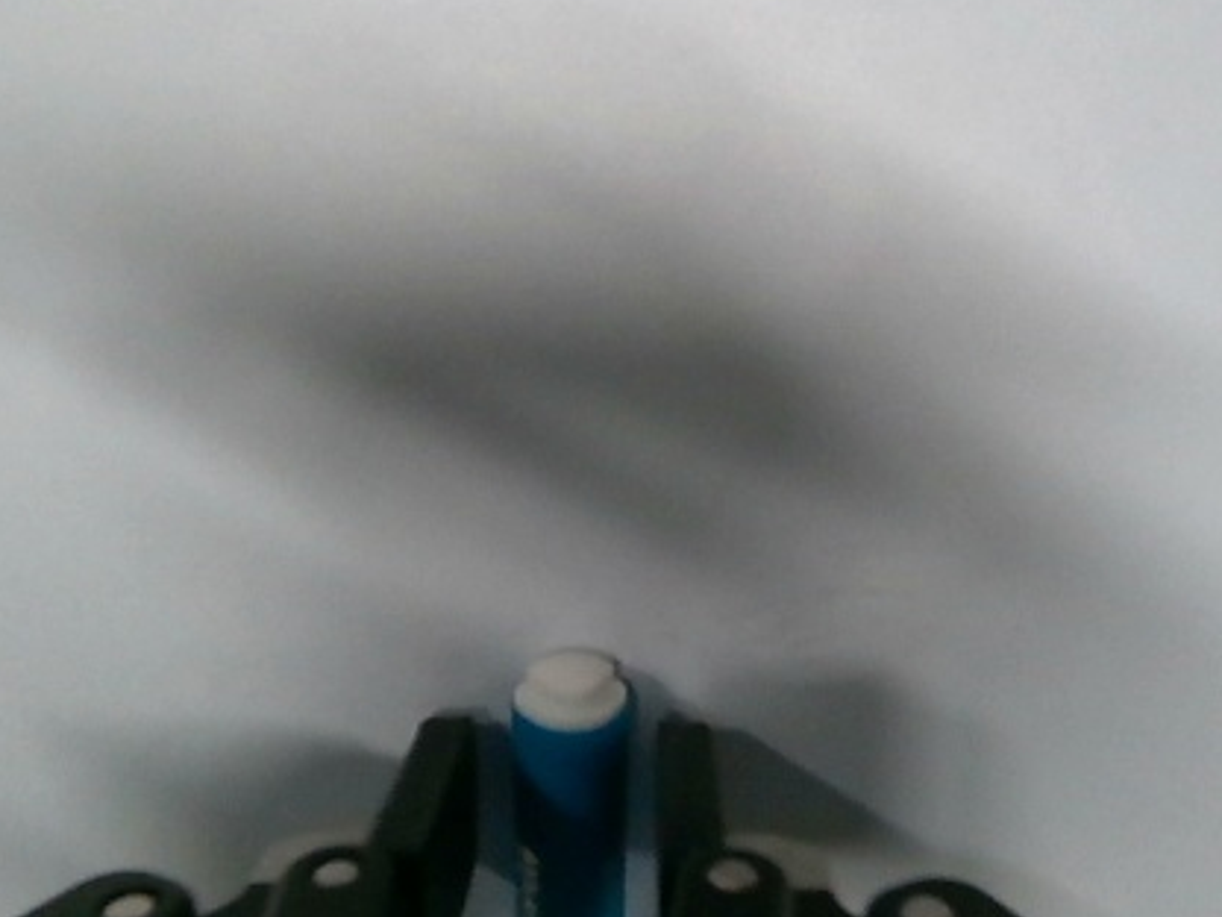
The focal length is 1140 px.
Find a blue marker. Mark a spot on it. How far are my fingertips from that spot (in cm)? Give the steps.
Where the fingertips would meet: at (572, 795), depth ≈ 16.4 cm
Blue marker: at (571, 715), depth ≈ 14.8 cm
Ahead = object depth − fingertip depth = 14.8 − 16.4 = -1.6 cm
Right of the fingertips ≈ 0.1 cm
Down from the fingertips ≈ -1.6 cm
Total distance = √(ahead² + right² + down²) = √((-1.6)² + 0.1² + (-1.6)²) = 2.3 cm
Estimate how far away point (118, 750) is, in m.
0.164
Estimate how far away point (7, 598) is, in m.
0.160
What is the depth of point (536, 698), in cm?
15.2
